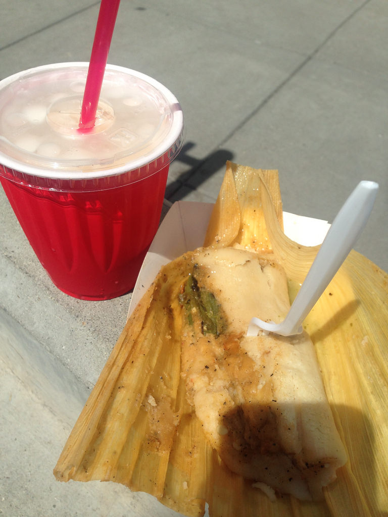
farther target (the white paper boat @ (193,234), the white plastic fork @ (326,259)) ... the white paper boat
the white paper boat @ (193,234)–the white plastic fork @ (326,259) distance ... 177 mm
